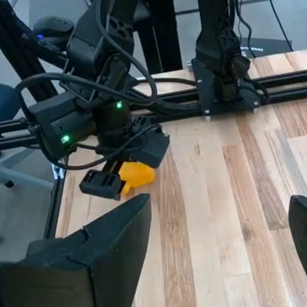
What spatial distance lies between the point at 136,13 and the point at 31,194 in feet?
3.960

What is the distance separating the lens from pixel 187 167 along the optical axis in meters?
0.564

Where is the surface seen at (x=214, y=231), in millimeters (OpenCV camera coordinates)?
(102, 129, 469)

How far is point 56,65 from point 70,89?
0.566 feet

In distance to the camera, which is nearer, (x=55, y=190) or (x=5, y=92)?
(x=55, y=190)

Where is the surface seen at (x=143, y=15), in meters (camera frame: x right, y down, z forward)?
(-0.028, -0.418, 0.892)

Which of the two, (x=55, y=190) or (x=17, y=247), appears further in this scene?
(x=17, y=247)

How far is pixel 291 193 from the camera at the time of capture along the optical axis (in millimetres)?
478

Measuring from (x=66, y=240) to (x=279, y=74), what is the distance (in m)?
0.693

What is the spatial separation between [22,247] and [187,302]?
1.307 meters

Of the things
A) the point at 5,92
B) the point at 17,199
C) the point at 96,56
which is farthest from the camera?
the point at 17,199

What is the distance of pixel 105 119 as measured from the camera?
0.429 m

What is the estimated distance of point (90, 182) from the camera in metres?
0.448

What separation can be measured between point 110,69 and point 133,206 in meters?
0.317

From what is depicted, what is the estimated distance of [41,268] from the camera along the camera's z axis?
0.152 feet

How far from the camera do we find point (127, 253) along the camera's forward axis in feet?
0.267

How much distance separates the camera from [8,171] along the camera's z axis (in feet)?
5.408

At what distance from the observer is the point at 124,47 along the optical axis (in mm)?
372

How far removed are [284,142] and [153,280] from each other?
35.6 centimetres

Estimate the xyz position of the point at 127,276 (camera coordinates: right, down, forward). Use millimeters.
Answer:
(-7, 34, 83)

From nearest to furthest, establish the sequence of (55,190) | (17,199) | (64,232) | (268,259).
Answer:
(268,259), (64,232), (55,190), (17,199)

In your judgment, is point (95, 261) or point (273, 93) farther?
point (273, 93)

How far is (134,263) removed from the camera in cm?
8.7
